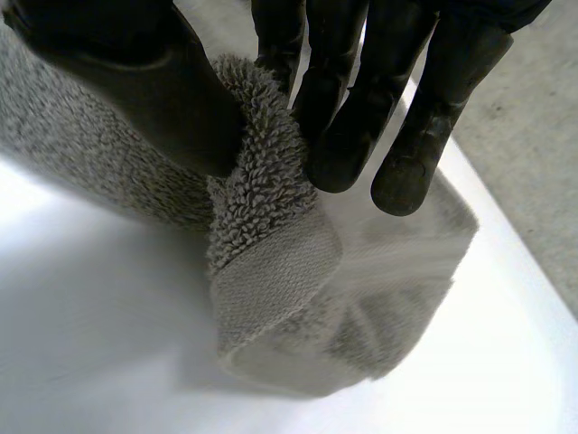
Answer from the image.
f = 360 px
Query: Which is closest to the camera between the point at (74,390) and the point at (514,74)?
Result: the point at (74,390)
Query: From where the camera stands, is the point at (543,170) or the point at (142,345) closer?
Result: the point at (142,345)
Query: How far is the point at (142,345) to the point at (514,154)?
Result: 59.0 cm
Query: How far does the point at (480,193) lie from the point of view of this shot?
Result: 55.7 cm
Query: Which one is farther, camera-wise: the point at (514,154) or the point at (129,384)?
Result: the point at (514,154)
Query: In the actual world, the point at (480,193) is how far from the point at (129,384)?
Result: 56.9 cm
